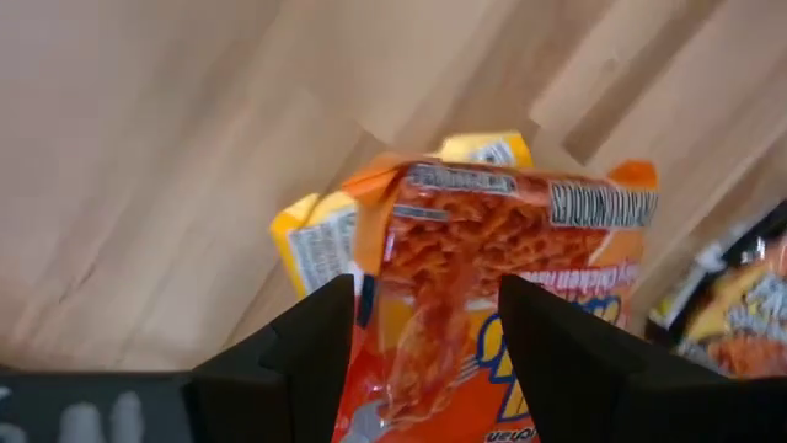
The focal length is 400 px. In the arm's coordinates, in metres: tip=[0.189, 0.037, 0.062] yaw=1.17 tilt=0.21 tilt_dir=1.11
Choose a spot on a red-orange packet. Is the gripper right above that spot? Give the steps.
Red-orange packet: at (467, 257)
Going straight down, the gripper lands at: (428, 286)
Gap right in the image ≈ 0.012 m
Gap up in the image ≈ 0.007 m
Image right, in the arm's axes = (cos(yaw), sin(yaw)) = (cos(1.17), sin(1.17)) = (0.390, 0.921)
Image up, in the arm's axes = (-sin(yaw), cos(yaw)) = (-0.921, 0.390)
Move = gap right × image right + gap up × image up = 0.012 × (0.390, 0.921) + 0.007 × (-0.921, 0.390) = (-0.002, 0.014) m
Target = tip + move = (0.189, 0.037) + (-0.002, 0.014) = (0.187, 0.051) m
Length of the move = √((-0.002)² + 0.014²) = 0.014 m
Lined up (within 0.02 m)? 0.014 < 0.02, so yes
